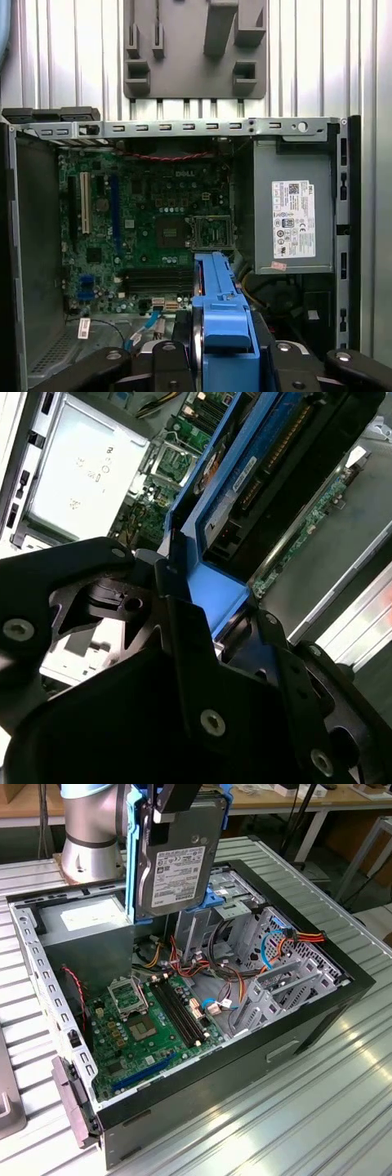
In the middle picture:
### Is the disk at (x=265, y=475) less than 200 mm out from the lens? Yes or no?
yes

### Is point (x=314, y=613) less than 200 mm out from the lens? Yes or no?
no

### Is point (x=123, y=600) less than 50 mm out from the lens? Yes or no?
no

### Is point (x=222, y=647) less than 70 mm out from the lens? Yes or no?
no

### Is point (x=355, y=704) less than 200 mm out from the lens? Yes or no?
yes

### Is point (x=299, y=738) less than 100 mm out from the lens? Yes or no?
yes

